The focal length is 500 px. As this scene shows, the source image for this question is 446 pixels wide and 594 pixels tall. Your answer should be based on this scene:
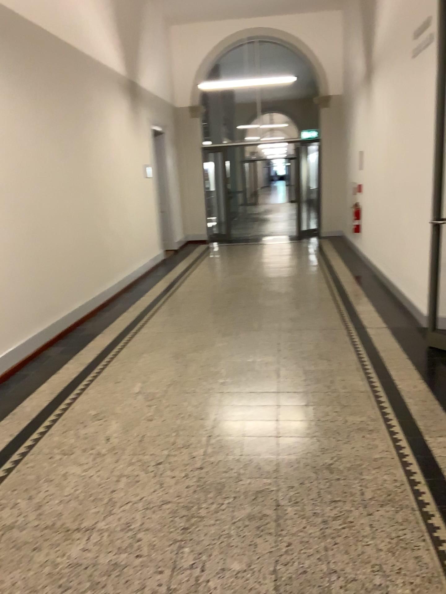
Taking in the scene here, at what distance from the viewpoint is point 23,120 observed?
4359mm

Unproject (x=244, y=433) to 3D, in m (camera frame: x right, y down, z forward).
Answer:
(0.12, 0.82, 2.94)

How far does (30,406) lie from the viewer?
11.4 feet

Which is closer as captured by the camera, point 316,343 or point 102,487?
point 102,487

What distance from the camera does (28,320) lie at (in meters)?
4.43

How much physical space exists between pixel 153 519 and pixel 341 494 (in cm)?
88

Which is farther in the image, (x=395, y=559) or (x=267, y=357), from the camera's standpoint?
(x=267, y=357)

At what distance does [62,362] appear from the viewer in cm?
428

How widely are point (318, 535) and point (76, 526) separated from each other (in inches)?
41.9

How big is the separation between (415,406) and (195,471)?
1494 mm

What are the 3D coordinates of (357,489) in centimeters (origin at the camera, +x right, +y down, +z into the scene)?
(63, 92, 236)

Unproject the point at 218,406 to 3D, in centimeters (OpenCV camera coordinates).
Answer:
(-4, 74, 332)

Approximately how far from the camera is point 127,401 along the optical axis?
3467 millimetres

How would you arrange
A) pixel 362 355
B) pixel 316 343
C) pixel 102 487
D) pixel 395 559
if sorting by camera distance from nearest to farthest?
pixel 395 559 < pixel 102 487 < pixel 362 355 < pixel 316 343

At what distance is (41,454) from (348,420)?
5.93 ft

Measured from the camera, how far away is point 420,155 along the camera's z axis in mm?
4457

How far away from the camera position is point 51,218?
490 centimetres

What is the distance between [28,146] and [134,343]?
6.61 ft

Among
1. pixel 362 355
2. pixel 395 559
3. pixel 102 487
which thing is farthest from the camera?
pixel 362 355

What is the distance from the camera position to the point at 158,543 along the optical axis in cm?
211

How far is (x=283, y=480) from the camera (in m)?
2.47

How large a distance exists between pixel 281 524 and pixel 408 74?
431cm
